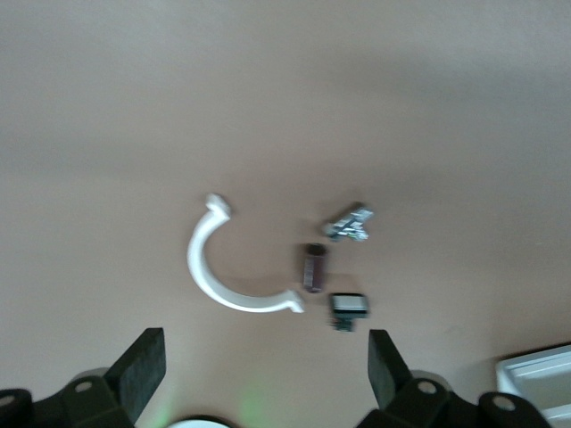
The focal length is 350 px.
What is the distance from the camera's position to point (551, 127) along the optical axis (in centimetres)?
38.6

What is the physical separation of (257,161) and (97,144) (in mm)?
181

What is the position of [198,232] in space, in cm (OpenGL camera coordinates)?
(-11.0, -1.8, -42.3)

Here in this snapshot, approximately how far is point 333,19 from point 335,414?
0.62 metres

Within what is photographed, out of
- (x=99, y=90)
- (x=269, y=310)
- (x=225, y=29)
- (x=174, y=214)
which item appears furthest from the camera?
(x=269, y=310)

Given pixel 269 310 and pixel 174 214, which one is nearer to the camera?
pixel 174 214

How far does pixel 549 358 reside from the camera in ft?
1.75

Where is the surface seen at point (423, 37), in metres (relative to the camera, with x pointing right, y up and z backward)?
(0.135, 0.180, -0.342)

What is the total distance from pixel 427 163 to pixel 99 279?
17.92 inches

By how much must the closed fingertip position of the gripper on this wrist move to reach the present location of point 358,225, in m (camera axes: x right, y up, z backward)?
(0.096, 0.053, -0.258)

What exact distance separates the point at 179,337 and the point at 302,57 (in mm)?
429

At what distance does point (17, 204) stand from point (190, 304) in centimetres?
25.0

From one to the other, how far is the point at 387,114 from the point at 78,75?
328 mm

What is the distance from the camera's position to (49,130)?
1.245 ft

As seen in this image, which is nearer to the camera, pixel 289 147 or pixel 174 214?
pixel 289 147

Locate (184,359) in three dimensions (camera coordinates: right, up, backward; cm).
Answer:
(-16.6, -22.7, -55.0)

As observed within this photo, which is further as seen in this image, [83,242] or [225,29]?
[83,242]

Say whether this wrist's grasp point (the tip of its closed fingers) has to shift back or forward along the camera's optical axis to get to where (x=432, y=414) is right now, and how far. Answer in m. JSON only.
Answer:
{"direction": "back", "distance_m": 0.071}

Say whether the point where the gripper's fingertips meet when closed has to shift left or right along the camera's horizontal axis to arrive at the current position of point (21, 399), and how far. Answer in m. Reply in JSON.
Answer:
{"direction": "left", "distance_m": 0.066}

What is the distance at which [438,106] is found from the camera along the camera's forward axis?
37.3 centimetres

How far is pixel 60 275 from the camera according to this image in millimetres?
470

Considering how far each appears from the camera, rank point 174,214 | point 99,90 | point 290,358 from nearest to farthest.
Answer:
point 99,90
point 174,214
point 290,358

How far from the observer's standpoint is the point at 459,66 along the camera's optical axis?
0.35 meters

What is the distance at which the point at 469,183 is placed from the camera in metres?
0.42

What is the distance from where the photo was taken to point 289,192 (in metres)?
0.42

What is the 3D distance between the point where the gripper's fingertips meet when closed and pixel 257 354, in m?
0.41

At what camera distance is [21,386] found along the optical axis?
1.881ft
